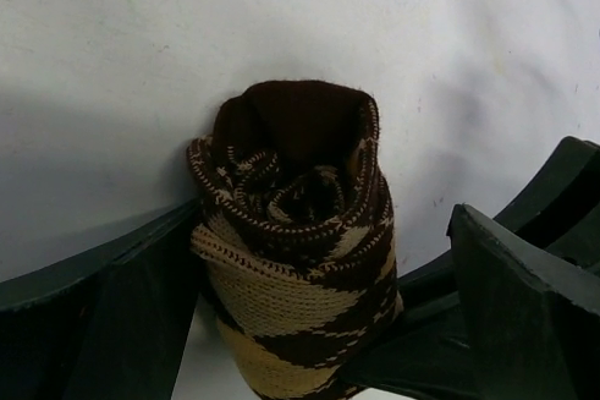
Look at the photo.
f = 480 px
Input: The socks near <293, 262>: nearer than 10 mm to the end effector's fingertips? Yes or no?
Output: No.
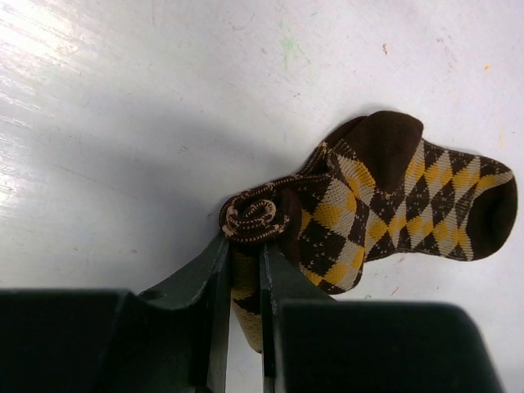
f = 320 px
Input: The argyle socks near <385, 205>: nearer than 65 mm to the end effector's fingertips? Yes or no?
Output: No.
